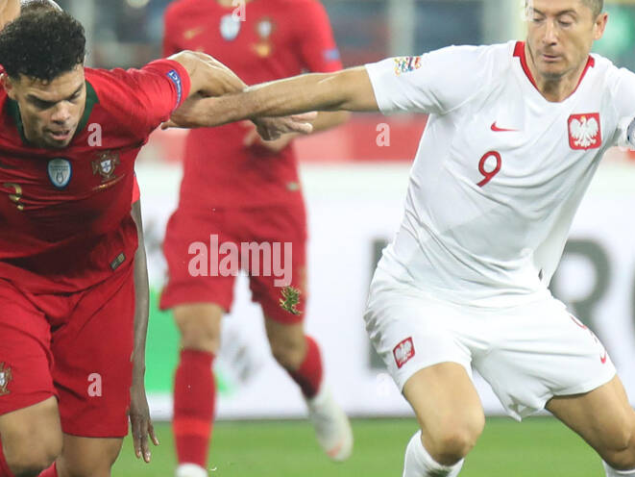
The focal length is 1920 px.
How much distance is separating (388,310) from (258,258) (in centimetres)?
267

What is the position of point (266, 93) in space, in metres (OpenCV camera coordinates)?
(-0.16, -0.46, 6.09)

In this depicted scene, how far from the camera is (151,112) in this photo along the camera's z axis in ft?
18.8

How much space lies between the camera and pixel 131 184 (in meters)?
6.07

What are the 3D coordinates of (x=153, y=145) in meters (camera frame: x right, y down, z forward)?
(-1.03, -0.58, 12.07)

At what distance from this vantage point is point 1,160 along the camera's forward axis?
5.75 meters

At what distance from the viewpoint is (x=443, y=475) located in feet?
20.2

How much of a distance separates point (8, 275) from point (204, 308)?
284cm

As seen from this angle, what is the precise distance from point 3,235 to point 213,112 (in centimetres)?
77

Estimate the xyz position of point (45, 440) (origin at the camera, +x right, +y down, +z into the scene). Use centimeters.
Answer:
(-83, 62, 580)

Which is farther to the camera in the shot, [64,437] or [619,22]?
[619,22]

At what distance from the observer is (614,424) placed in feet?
19.9

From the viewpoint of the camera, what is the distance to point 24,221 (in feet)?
19.5

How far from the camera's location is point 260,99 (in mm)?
6091

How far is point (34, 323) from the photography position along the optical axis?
19.5ft

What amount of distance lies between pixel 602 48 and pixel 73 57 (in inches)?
358

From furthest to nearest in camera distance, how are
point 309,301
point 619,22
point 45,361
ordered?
point 619,22 > point 309,301 > point 45,361

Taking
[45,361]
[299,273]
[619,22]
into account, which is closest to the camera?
[45,361]

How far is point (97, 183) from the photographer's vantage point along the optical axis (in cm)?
582

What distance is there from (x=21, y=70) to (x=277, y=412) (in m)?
6.52

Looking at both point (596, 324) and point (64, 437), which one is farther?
point (596, 324)

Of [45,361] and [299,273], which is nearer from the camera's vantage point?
[45,361]

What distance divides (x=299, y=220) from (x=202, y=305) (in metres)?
0.71
